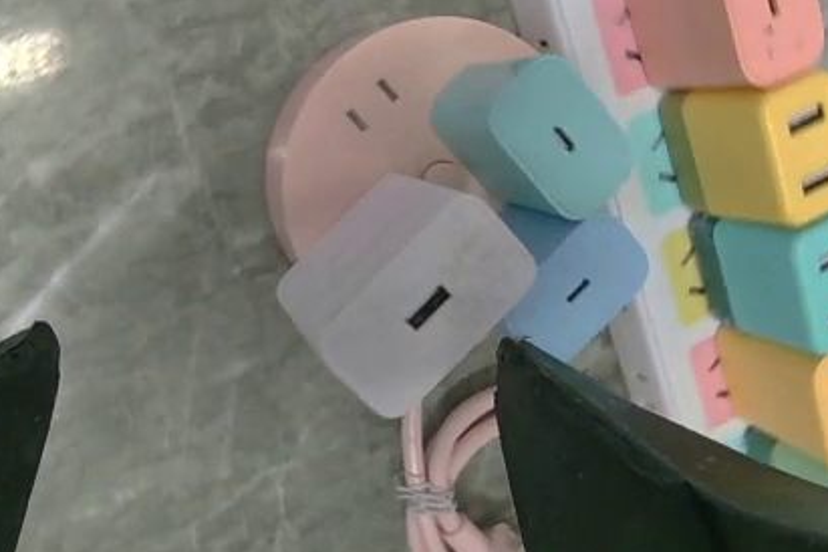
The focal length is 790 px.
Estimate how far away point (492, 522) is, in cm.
30.6
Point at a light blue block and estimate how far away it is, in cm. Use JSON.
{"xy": [524, 123], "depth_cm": 20.0}
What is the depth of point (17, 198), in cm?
24.5
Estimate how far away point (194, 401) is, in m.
0.270
